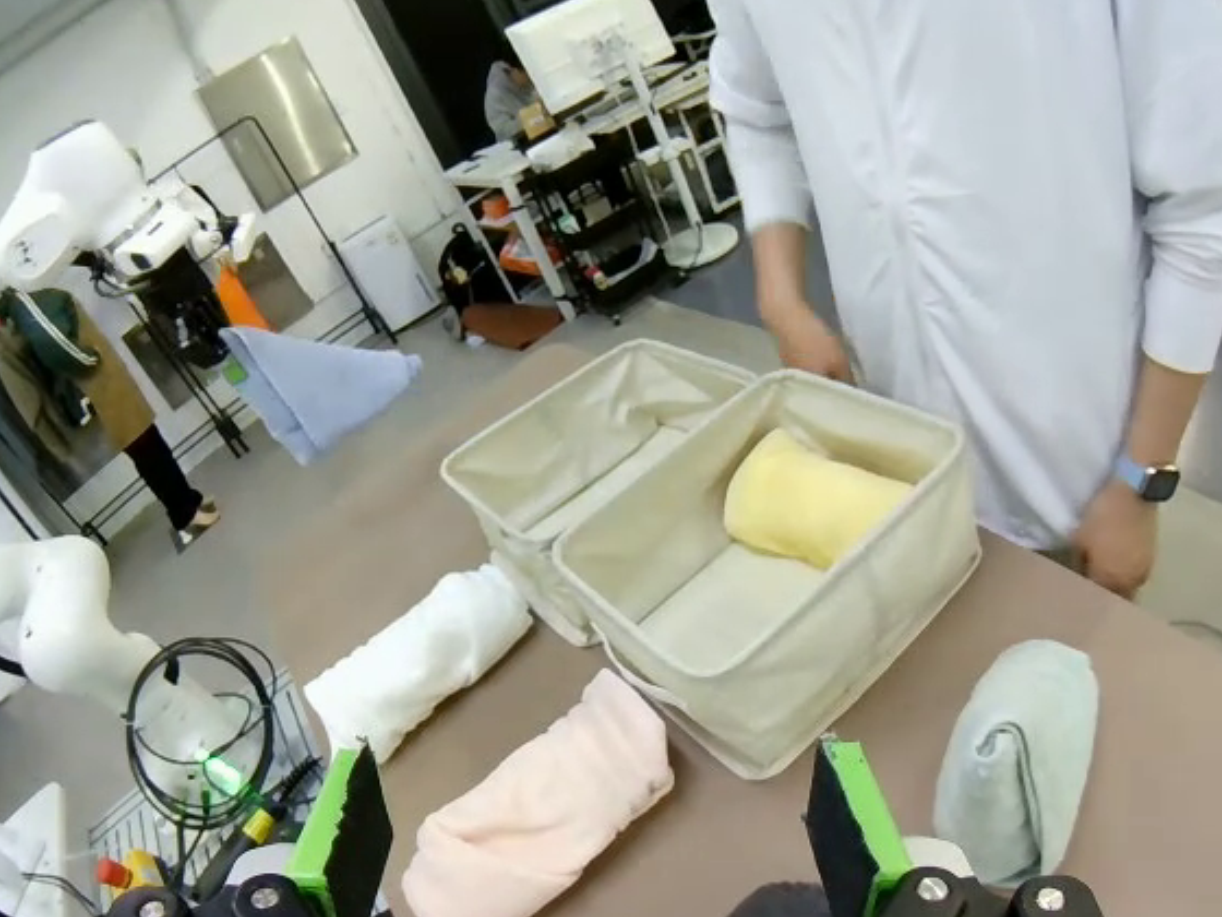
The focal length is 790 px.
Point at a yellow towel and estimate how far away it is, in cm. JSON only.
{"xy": [801, 505], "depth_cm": 64.2}
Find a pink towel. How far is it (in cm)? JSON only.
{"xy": [509, 843], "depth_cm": 53.2}
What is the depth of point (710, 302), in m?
3.064
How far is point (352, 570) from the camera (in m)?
0.998
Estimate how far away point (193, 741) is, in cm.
92.4
